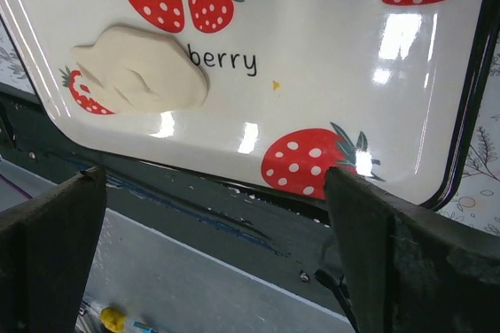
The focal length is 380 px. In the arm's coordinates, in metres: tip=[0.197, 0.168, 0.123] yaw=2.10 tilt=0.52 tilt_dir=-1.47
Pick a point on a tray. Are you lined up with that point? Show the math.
Tray: at (332, 42)
Going straight down, the gripper lands at: (305, 48)
Gap right in the image ≈ 0.015 m
Gap up in the image ≈ 0.008 m
Image right, in the arm's axes = (cos(yaw), sin(yaw)) = (cos(2.10), sin(2.10)) = (-0.505, 0.863)
Image up, in the arm's axes = (-sin(yaw), cos(yaw)) = (-0.863, -0.505)
Move = gap right * image right + gap up * image up = 0.015 * (-0.505, 0.863) + 0.008 * (-0.863, -0.505) = (-0.014, 0.009) m
Target = tip + move = (0.197, 0.168) + (-0.014, 0.009) = (0.183, 0.177) m
Length of the move = sqrt((-0.014)^2 + 0.009^2) = 0.017 m
Lined up (within 0.02 m)? 0.017 < 0.02, so yes
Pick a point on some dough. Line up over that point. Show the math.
Dough: at (144, 78)
Going straight down, the gripper lands at: (305, 48)
Gap right in the image ≈ -0.124 m
Gap up in the image ≈ -0.053 m
Image right, in the arm's axes = (cos(yaw), sin(yaw)) = (cos(2.10), sin(2.10)) = (-0.505, 0.863)
Image up, in the arm's axes = (-sin(yaw), cos(yaw)) = (-0.863, -0.505)
Move = gap right * image right + gap up * image up = -0.124 * (-0.505, 0.863) + (-0.053) * (-0.863, -0.505) = (0.108, -0.080) m
Target = tip + move = (0.197, 0.168) + (0.108, -0.080) = (0.305, 0.088) m
Length of the move = sqrt(0.108^2 + (-0.080)^2) = 0.134 m
Already lined up (within 0.02 m)? 0.134 >= 0.02, so no
